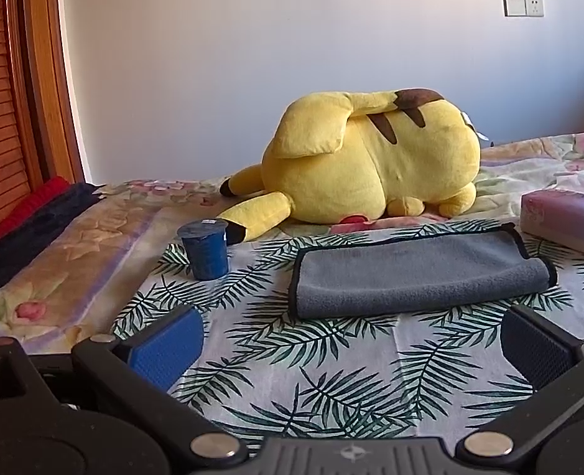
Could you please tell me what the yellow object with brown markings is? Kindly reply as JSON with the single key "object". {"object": "plush toy"}
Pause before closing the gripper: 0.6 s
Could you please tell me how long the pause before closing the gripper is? The pause before closing the gripper is 0.6 s.
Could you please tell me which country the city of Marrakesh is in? Morocco
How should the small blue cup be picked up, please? Gently by its sides, keeping it upright.
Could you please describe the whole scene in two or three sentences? A big yellow plush toy with brown markings lies on a floral cover, against a plain pale wall. In front of it, a grey towel with dark edging and a small blue cup rest on a white cloth printed with green leaves. A pink package is partly visible on the right, and the gripper's two jaws reach in from the bottom.
What's the straight distance from the tissue pack seen at column 578, row 222 over to pixel column 487, row 11 in metres? Just the number. 1.356
